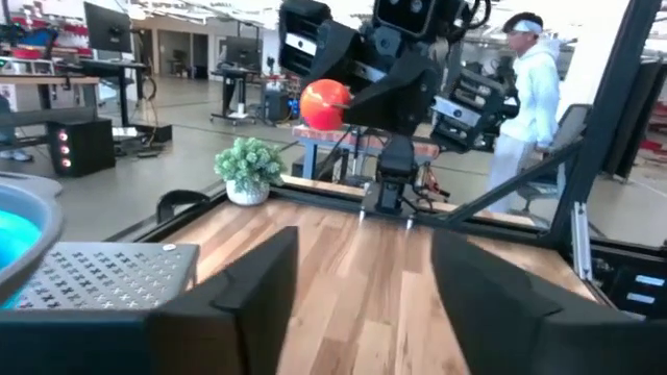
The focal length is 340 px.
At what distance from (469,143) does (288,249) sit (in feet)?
0.704

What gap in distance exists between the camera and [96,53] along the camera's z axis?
353.2 centimetres

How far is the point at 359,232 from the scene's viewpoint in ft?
2.271

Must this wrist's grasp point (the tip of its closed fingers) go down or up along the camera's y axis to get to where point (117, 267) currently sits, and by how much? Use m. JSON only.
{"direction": "down", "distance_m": 0.043}

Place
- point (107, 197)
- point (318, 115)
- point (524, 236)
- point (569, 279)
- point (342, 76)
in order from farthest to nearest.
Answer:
point (107, 197) > point (524, 236) > point (569, 279) > point (342, 76) > point (318, 115)

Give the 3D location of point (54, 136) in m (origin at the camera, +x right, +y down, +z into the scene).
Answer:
(-2.584, -0.487, 3.068)

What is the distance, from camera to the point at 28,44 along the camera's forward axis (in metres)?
3.106

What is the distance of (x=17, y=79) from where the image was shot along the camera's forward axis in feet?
9.183

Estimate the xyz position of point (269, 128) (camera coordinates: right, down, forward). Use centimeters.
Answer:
(-104.4, -96.8, 533.1)

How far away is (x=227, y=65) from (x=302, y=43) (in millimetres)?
5587

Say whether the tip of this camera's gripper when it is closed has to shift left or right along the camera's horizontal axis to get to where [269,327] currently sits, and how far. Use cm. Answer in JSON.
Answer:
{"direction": "left", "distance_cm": 2.4}

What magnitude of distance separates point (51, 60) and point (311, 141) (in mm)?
2892

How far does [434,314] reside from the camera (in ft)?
1.552

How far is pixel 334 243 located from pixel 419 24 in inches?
17.90

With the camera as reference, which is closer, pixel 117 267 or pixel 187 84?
pixel 117 267

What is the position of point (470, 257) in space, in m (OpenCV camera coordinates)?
(0.033, 0.017, 0.082)

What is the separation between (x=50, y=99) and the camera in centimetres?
324.9

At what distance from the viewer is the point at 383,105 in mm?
226

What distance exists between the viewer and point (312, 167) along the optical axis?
1.907 meters

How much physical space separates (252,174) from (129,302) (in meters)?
0.482

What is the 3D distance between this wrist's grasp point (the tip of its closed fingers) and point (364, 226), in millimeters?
618

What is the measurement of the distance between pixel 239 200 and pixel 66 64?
356.2cm

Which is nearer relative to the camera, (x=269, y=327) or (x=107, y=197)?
(x=269, y=327)

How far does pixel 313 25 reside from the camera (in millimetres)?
273

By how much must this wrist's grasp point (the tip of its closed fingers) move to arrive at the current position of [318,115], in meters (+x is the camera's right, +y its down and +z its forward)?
(-0.020, -0.064, 0.092)

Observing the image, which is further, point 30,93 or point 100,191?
point 30,93

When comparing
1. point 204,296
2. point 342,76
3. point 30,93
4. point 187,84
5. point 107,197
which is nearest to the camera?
point 204,296
